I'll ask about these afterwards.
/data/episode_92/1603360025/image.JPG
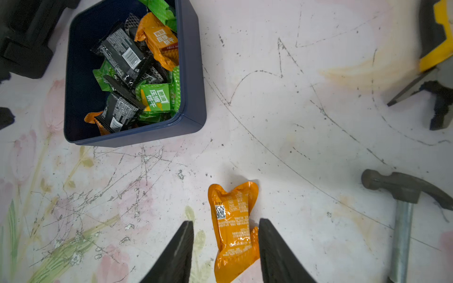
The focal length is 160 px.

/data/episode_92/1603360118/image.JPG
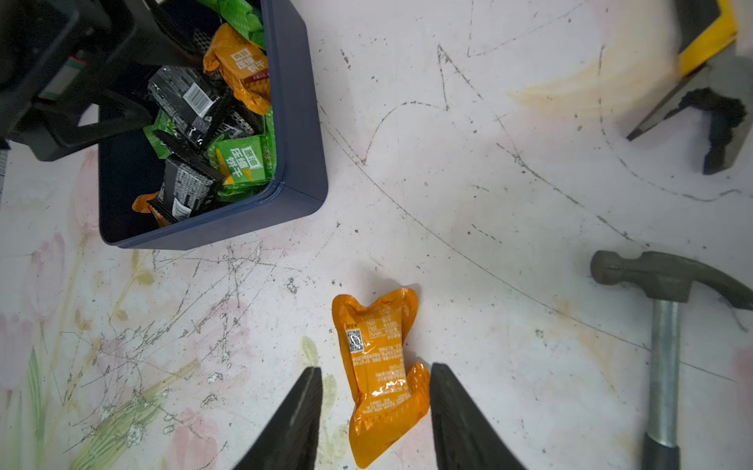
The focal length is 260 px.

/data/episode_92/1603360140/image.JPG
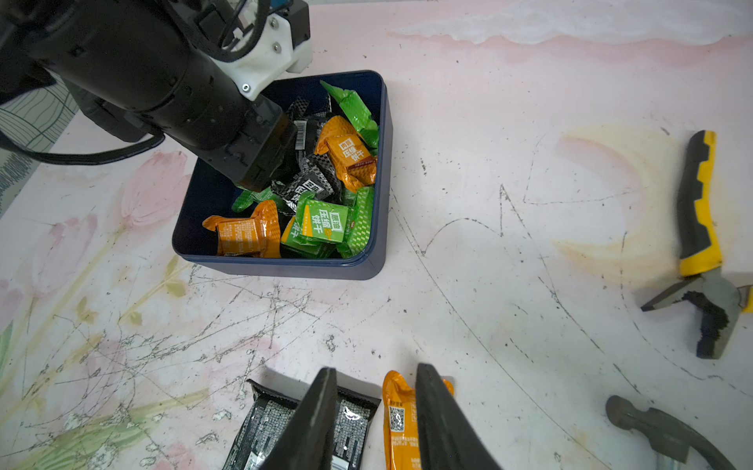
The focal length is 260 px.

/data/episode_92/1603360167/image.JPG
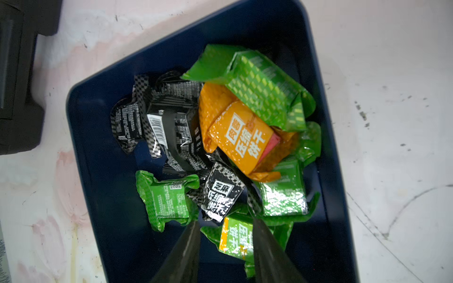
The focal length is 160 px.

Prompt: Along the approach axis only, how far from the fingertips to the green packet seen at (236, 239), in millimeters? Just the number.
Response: 20

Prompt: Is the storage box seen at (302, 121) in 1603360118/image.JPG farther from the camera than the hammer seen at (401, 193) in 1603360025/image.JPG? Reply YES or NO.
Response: YES

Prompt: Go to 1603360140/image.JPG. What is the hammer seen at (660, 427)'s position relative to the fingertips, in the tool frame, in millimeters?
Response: right by 181, down by 90 and forward by 36

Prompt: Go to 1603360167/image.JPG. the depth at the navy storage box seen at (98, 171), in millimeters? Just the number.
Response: 143

